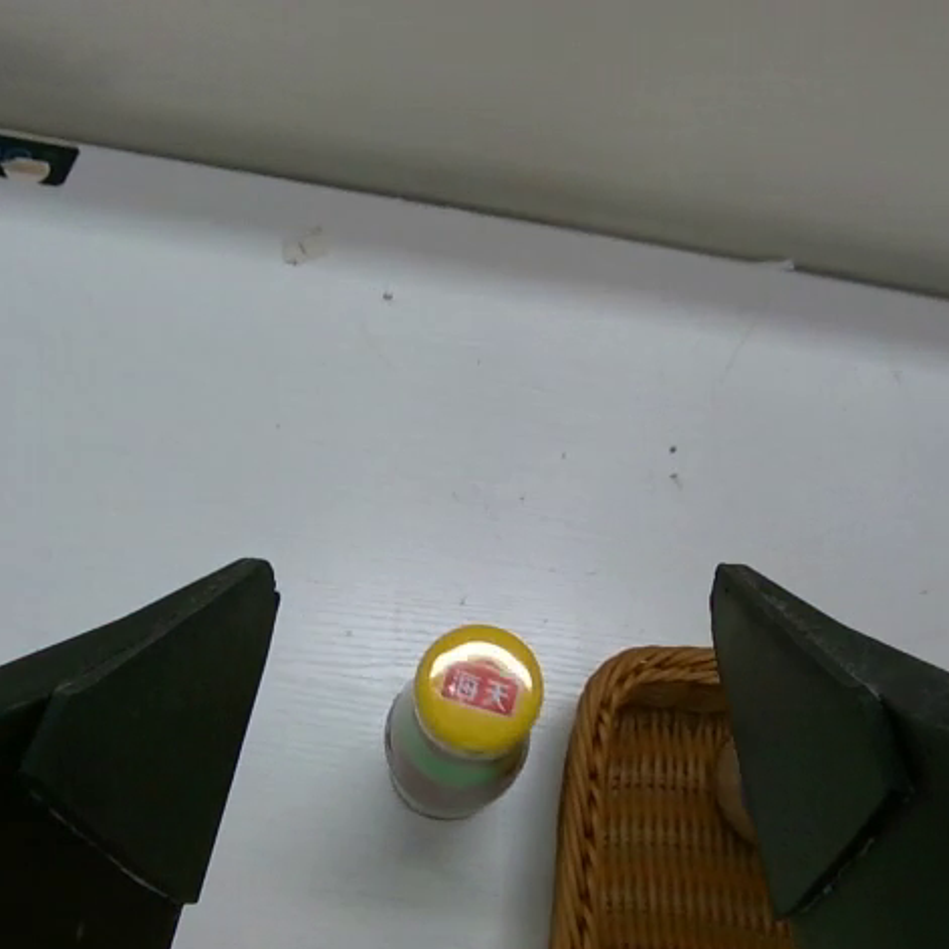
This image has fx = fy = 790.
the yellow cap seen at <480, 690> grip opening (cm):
3.2
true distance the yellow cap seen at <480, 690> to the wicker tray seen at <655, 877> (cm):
21.1
